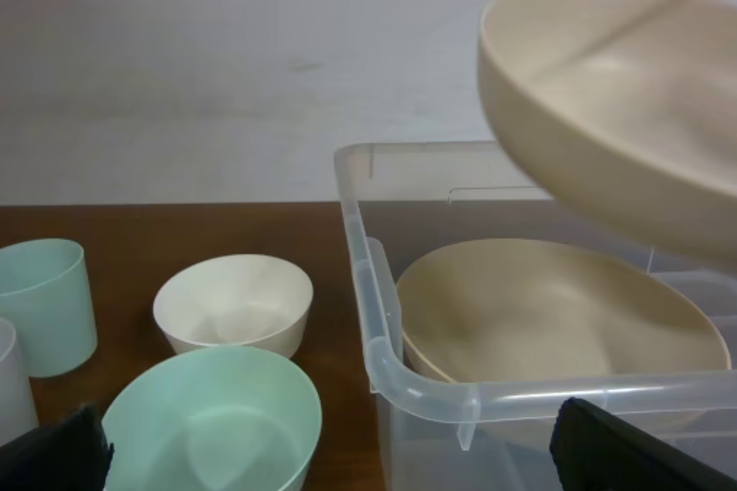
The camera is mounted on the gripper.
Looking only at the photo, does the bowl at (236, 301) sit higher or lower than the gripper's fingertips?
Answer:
The bowl at (236, 301) is higher in the photo.
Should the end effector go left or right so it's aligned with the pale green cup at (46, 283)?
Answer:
It's left for the pale green cup at (46, 283).
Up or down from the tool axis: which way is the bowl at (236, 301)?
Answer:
You'd move down.
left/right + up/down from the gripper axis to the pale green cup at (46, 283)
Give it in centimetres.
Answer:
Shift 19 centimetres left and 8 centimetres down.
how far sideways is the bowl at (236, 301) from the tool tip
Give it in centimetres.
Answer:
9 centimetres left, approximately.
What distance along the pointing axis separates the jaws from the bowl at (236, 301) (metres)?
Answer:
Approx. 0.28 metres.
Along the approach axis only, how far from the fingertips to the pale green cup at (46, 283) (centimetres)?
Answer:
Approx. 20 centimetres.
